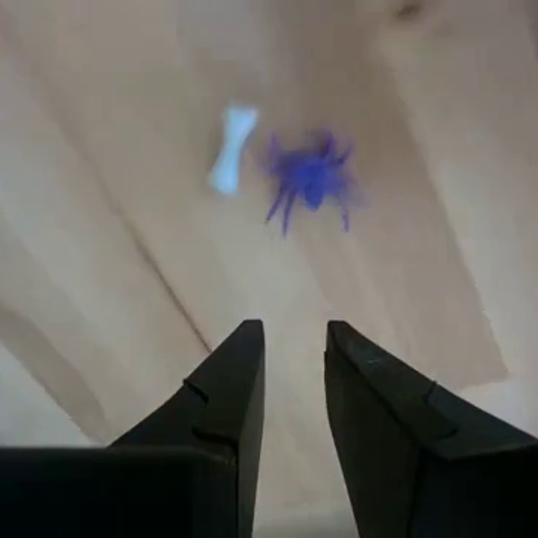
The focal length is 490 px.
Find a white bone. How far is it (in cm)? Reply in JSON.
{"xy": [241, 117], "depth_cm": 13.6}
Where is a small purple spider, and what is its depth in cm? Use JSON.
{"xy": [308, 171], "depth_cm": 14.2}
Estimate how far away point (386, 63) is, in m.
0.124
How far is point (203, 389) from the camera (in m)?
0.073
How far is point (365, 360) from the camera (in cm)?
8.4
